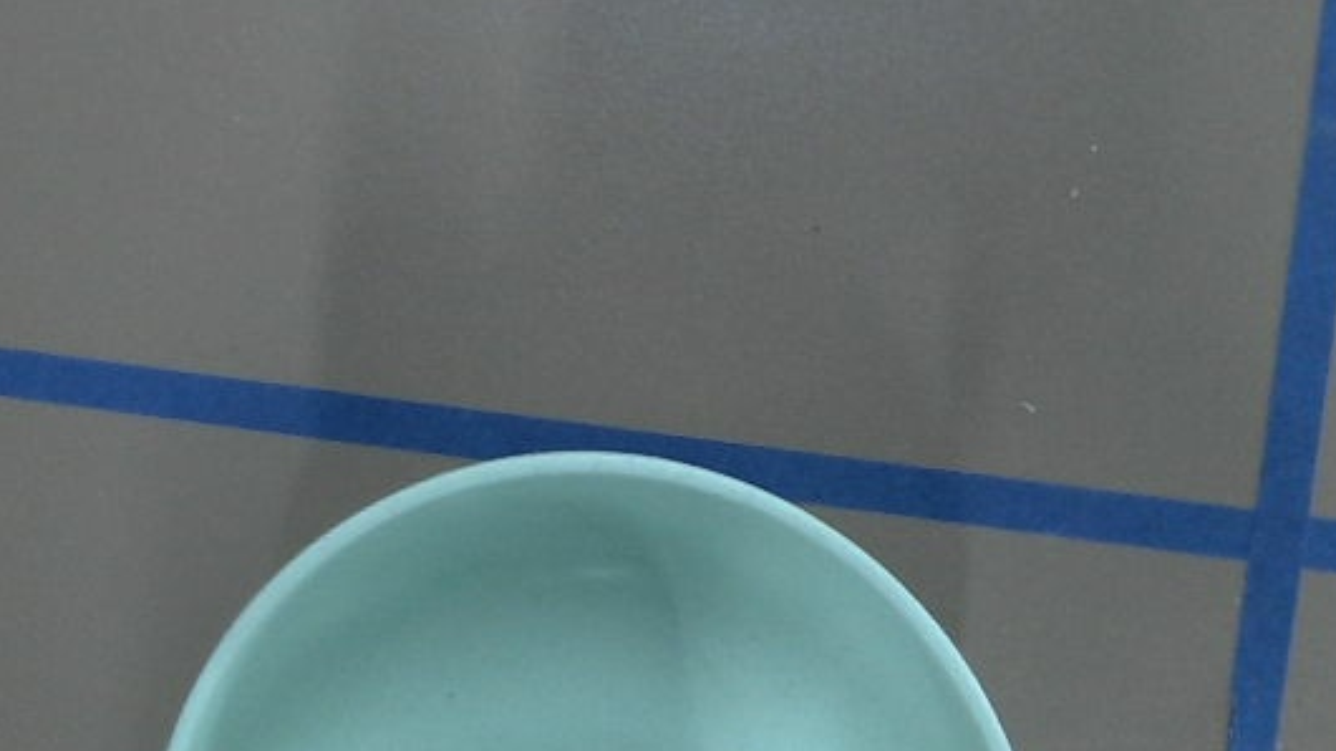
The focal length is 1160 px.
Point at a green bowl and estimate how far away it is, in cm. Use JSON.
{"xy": [565, 686], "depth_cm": 22.4}
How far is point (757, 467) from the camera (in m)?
0.230
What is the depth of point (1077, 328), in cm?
22.5
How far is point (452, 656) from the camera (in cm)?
22.1
